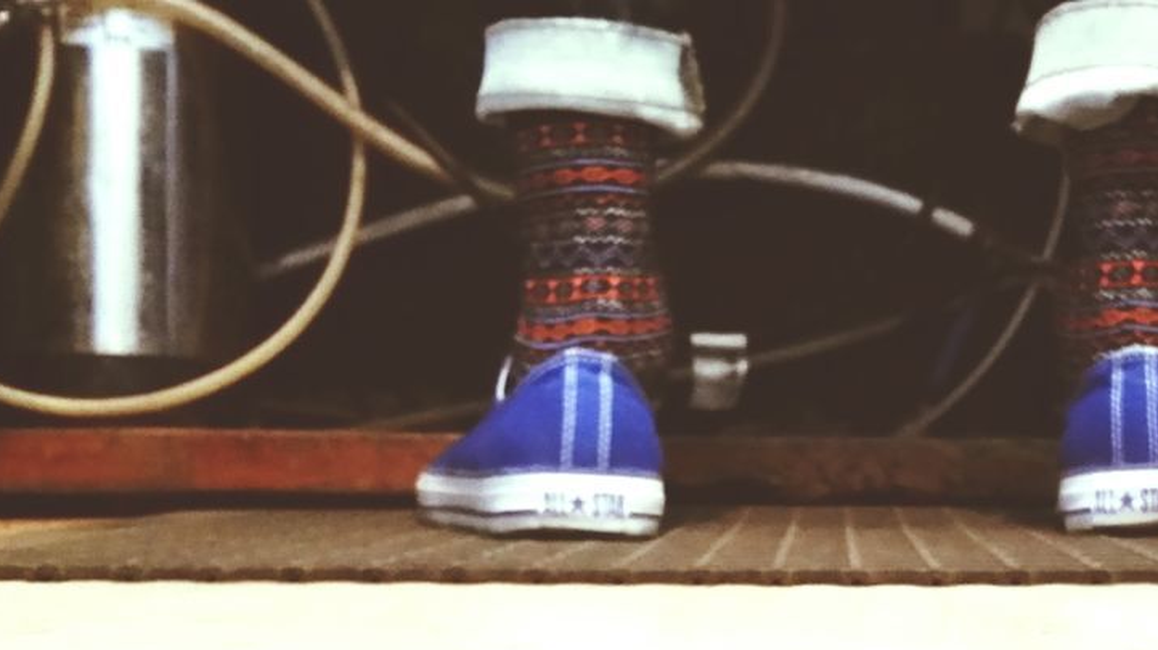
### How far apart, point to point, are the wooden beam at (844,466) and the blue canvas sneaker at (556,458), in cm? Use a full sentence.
The wooden beam at (844,466) and the blue canvas sneaker at (556,458) sit about 19.9 centimeters from each other.

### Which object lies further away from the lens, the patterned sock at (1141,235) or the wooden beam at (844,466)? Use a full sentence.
In this photo, of the patterned sock at (1141,235) and the wooden beam at (844,466), the more distant one is the wooden beam.

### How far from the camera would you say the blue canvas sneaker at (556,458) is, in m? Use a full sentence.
Along the camera's viewing axis, the blue canvas sneaker at (556,458) is 0.719 meters out.

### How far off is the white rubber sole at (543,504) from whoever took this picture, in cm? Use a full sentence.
The white rubber sole at (543,504) has a depth from the camera of 72.0 centimeters.

